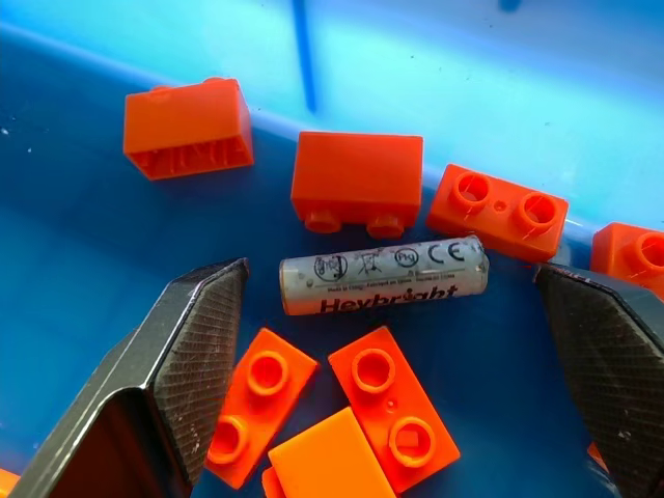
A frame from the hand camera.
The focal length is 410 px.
distance from point (417,333) to the slim grey-silver metal battery at (384,274) = 2 centimeters
the slim grey-silver metal battery at (384,274) depth value = 10 centimeters
point (257,186) distance from lens = 12 centimeters
camera range to point (383,149) = 10 centimeters
